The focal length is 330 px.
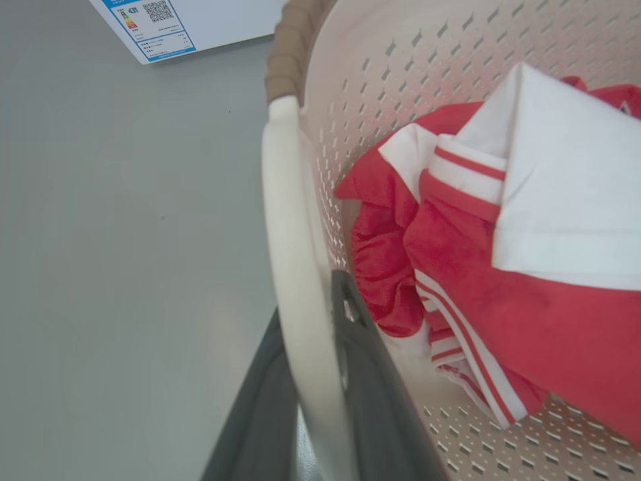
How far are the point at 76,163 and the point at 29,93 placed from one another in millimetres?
139

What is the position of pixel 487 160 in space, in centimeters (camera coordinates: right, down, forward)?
(7.3, -3.5, 14.4)

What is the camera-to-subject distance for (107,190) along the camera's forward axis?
0.31 meters

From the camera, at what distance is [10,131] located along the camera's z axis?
369mm

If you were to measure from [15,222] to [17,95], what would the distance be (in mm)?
171

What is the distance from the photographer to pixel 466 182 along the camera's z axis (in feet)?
0.48

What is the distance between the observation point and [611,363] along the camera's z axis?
0.413ft

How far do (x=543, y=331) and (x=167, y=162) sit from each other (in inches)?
11.59

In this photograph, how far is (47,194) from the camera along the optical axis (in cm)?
33.2

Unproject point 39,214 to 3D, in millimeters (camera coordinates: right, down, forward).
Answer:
(-278, -26, 325)

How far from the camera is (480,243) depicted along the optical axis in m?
0.15

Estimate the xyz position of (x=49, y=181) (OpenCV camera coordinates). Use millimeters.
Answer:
(-277, -61, 337)

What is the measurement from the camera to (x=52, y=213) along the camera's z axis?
1.057ft

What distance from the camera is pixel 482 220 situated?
0.490 ft

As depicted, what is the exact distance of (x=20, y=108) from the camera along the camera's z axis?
37.6 cm
